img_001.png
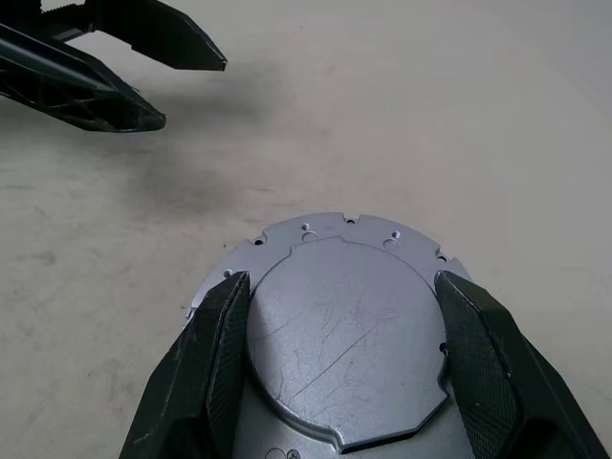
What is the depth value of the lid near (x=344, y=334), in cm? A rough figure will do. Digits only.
10

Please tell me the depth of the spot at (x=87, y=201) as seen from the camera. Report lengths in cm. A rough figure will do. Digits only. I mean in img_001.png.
16

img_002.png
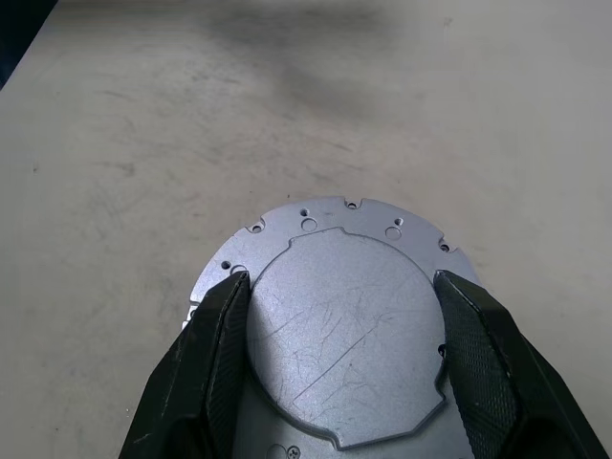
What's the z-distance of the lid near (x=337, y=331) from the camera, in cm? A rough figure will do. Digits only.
10

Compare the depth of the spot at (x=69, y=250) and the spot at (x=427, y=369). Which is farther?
spot at (x=69, y=250)

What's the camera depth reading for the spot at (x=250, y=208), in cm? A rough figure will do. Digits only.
15

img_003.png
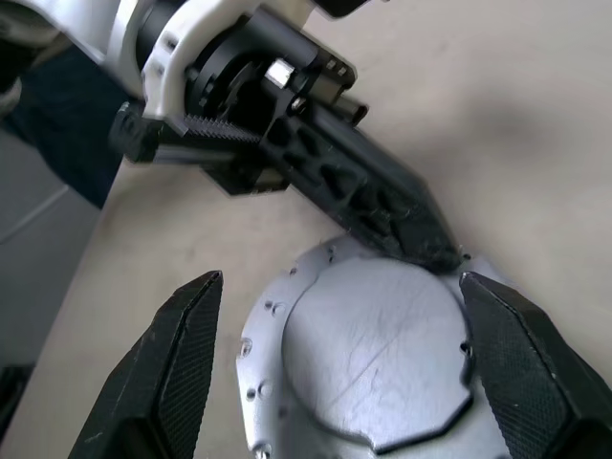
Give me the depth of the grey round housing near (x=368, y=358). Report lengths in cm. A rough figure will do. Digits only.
10

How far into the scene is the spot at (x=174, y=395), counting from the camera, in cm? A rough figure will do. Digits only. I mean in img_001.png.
6

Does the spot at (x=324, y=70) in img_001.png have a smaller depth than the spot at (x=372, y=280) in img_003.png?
no

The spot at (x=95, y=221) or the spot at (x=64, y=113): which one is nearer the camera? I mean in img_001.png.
spot at (x=64, y=113)

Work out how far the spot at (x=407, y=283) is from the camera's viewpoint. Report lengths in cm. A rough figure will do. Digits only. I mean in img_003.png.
11

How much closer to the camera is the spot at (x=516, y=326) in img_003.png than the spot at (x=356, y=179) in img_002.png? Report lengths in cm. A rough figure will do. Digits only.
9

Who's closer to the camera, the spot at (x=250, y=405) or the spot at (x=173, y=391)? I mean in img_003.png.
spot at (x=173, y=391)

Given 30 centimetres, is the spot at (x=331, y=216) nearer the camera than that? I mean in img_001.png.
yes

